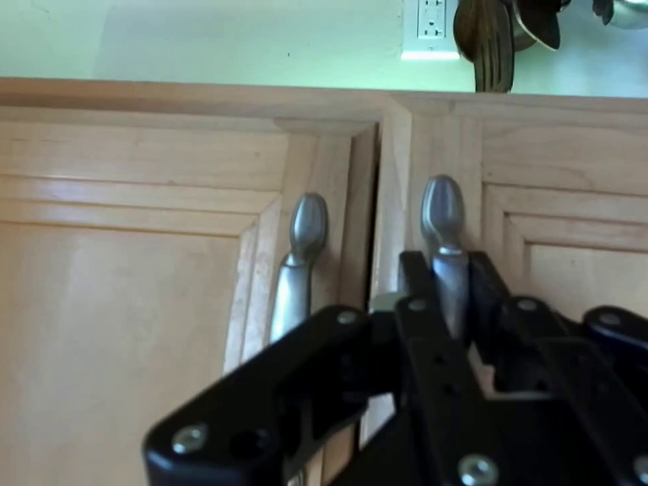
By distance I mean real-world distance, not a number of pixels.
[INFO] dist the spot at pixel [326, 339] to the spot at pixel [302, 268]: 7.5 cm
[INFO] distance from camera to the spot at pixel [520, 164]: 20.1 cm
[INFO] greater camera distance (the spot at pixel [132, 200], the spot at pixel [337, 422]): the spot at pixel [132, 200]
[INFO] proximity winner the spot at pixel [169, 52] vs the spot at pixel [302, 268]: the spot at pixel [302, 268]
[INFO] the spot at pixel [501, 183]-the spot at pixel [326, 339] closer to camera: the spot at pixel [326, 339]
[INFO] distance between the spot at pixel [501, 183] and the spot at pixel [520, 164]: 1.3 cm
